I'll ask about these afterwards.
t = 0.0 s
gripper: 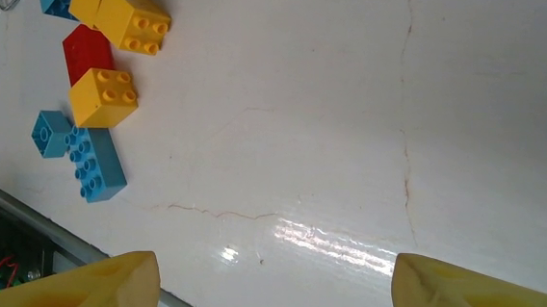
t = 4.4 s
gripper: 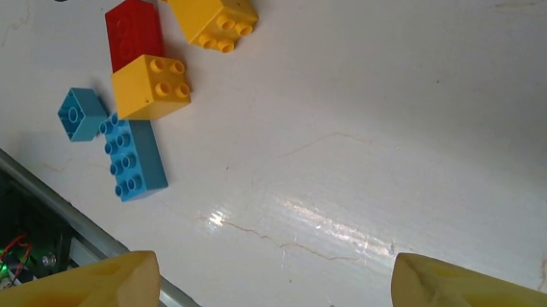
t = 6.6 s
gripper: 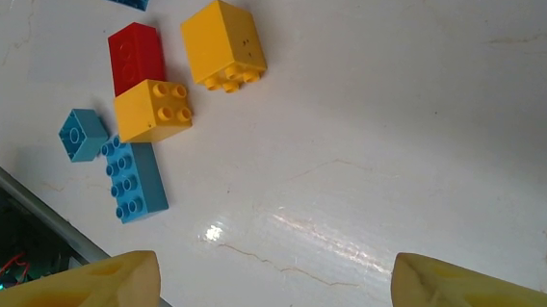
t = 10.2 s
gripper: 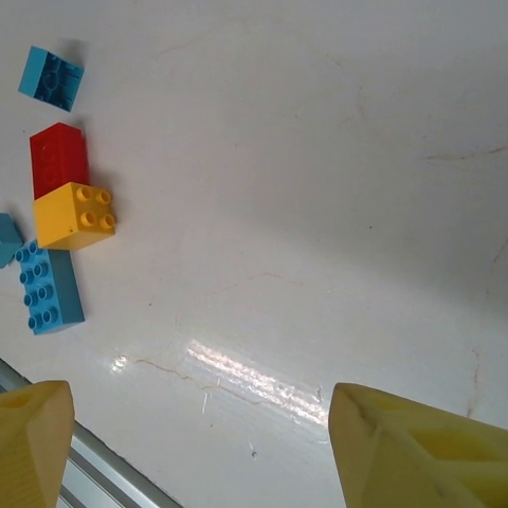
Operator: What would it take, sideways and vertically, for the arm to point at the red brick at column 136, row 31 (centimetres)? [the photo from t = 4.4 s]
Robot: Left: 9.4 centimetres, then up: 2.1 centimetres
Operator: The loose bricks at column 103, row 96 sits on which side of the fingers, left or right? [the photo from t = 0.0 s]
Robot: Left
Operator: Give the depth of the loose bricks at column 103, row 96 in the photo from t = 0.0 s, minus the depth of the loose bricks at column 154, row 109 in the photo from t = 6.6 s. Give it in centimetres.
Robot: 3.6 centimetres
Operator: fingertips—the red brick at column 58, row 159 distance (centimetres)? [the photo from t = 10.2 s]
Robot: 22.3 centimetres
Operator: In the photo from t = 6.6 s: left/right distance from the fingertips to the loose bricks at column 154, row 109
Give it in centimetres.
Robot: Left: 7.6 centimetres
